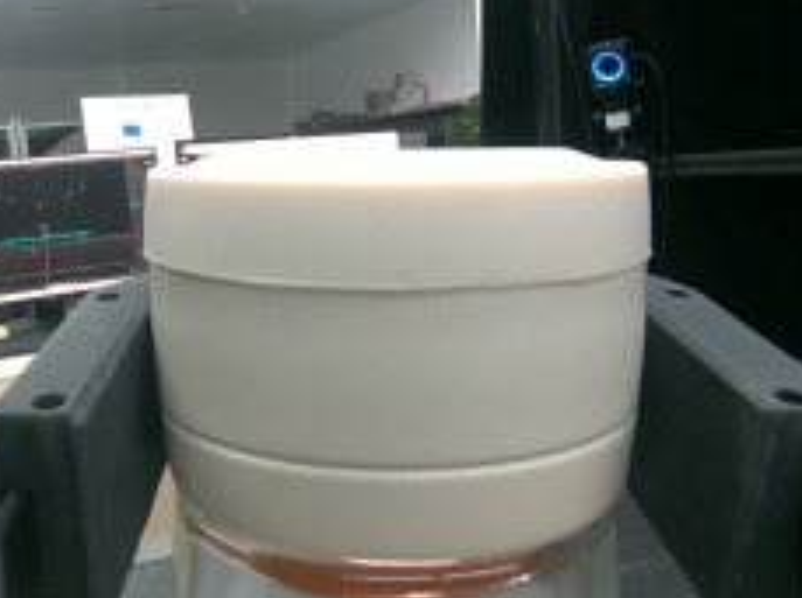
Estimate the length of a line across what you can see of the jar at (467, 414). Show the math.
True size ≈ 5.0 cm
Opposite edges: (162, 414), (635, 414)
Size in pixels = 635 - 162 = 473 px
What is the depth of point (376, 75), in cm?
537.4
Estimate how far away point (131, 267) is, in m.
1.796
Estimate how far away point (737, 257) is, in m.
1.165
